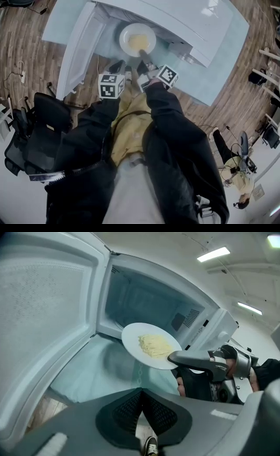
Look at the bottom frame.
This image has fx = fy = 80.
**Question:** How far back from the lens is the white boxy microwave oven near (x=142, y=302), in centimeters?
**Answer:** about 42 centimeters

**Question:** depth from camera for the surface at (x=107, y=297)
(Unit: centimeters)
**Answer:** about 21 centimeters

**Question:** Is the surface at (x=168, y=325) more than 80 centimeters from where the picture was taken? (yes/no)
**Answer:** no

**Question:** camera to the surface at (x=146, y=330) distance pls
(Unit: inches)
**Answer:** about 8 inches

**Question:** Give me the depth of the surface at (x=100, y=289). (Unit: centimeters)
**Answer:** about 17 centimeters

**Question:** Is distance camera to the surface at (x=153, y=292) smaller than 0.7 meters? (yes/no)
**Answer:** yes

